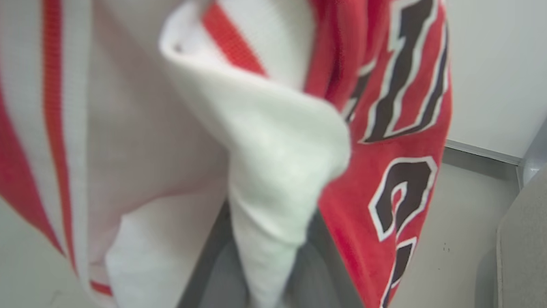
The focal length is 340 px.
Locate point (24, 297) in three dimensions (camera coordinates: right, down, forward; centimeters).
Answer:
(-42.7, 24.6, 55.2)

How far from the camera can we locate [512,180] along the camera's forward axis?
797 millimetres

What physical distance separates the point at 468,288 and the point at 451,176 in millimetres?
291

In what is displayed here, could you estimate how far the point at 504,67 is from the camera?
65.7 centimetres

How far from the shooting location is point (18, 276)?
576 mm

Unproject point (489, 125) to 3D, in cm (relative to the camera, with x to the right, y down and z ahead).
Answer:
(46.3, -6.2, 73.2)

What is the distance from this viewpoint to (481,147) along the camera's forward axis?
767mm

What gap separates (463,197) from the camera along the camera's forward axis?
0.755 meters

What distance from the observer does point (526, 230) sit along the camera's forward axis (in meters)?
0.437

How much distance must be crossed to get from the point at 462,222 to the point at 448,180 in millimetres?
122

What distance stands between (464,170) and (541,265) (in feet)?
1.592

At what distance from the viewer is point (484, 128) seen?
74.0 centimetres

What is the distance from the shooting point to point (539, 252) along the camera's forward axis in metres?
0.390

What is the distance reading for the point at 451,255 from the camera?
63.9 centimetres

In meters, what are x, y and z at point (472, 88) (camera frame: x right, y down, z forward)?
(0.413, -0.136, 0.703)

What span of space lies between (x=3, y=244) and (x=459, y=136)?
979mm
